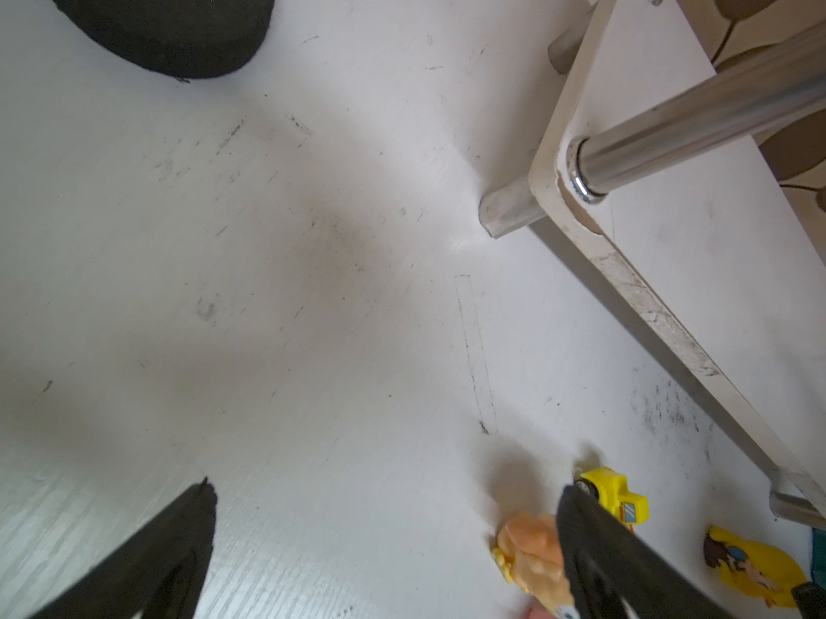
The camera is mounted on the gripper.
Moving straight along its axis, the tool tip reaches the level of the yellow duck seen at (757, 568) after 10.1 cm.
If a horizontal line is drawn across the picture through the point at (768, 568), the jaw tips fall above it.
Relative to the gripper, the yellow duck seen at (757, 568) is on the right.
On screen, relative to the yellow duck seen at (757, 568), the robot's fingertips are higher.
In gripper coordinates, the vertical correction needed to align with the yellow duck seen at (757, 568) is 22.2 cm down.
